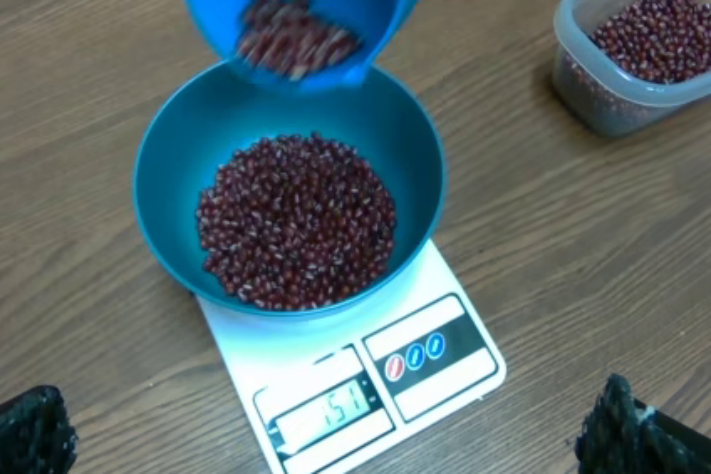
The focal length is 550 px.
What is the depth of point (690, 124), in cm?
43.1
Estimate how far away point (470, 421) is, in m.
0.33
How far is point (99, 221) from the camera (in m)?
0.40
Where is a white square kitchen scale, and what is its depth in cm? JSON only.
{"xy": [347, 377], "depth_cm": 32.6}
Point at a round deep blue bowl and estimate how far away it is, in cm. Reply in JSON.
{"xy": [222, 113], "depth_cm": 34.6}
